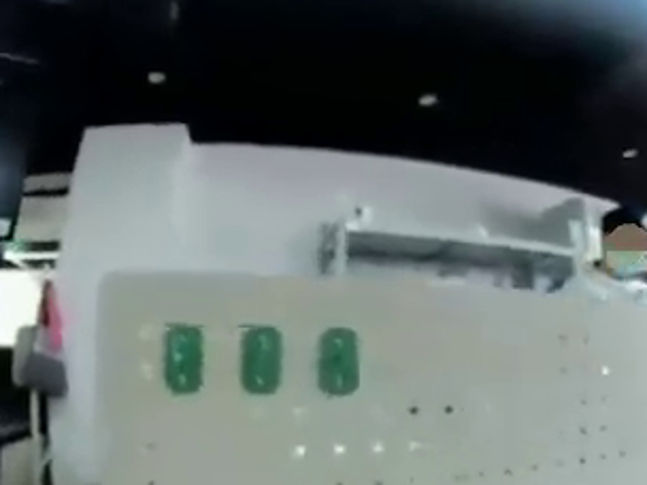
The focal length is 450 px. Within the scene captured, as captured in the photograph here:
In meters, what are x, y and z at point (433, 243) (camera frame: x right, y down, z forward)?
(0.613, -0.001, 2.506)

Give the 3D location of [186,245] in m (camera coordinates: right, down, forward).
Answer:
(-0.869, -0.006, 2.785)

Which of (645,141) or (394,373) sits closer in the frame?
(394,373)

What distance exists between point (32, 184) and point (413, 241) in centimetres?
298.8

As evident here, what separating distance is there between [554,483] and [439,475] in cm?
10.5

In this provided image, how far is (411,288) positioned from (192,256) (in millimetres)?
2612

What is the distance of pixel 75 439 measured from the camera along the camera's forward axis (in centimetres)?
213.3

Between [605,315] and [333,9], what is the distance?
7.259 ft

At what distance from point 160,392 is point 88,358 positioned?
244.4cm

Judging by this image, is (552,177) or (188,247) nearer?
(188,247)

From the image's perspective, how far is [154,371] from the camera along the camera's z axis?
27.4cm

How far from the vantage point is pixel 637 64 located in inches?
81.79

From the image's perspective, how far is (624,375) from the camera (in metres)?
0.320

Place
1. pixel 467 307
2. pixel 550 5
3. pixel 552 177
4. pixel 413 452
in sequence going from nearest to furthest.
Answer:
1. pixel 413 452
2. pixel 467 307
3. pixel 550 5
4. pixel 552 177

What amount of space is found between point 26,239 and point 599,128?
4.290 metres

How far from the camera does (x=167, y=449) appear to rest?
0.261m

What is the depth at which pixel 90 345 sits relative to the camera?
2325 millimetres

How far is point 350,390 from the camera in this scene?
0.287 meters

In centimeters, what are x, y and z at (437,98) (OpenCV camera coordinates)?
(65.1, -89.5, 260.7)

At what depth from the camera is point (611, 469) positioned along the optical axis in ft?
0.967

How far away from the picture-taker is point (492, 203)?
10.207ft

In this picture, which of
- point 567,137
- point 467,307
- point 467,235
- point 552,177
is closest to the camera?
point 467,307

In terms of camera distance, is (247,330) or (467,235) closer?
(247,330)
